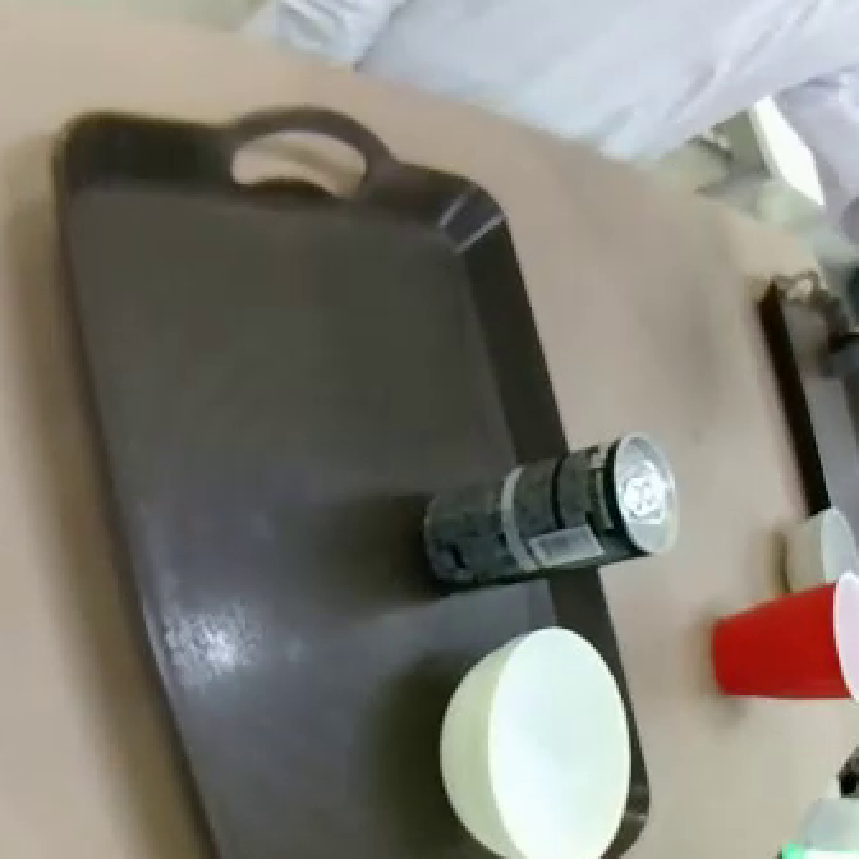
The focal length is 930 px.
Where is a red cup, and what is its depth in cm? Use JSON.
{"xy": [809, 642], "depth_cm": 63.3}
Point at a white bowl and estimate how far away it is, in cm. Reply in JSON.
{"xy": [538, 732], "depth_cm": 40.6}
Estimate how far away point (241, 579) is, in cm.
35.1
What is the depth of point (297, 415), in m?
0.389
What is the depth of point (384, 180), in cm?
44.2
